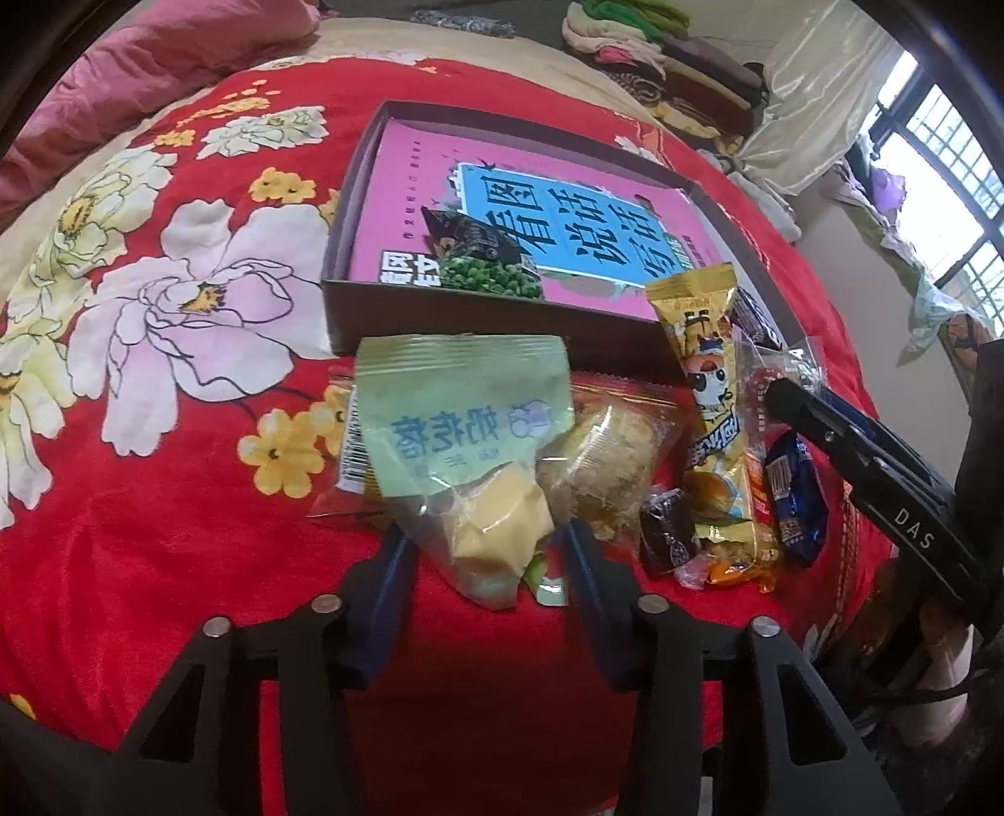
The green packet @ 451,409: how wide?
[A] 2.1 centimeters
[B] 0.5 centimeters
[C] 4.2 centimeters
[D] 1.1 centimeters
C
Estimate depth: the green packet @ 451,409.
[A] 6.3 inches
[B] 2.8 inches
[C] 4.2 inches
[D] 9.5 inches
C
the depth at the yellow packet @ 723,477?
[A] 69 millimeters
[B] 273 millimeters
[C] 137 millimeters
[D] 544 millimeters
C
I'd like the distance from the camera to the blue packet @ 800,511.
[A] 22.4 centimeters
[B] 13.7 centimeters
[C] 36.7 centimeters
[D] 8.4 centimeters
B
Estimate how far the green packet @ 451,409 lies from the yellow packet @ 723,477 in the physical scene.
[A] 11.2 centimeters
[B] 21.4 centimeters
A
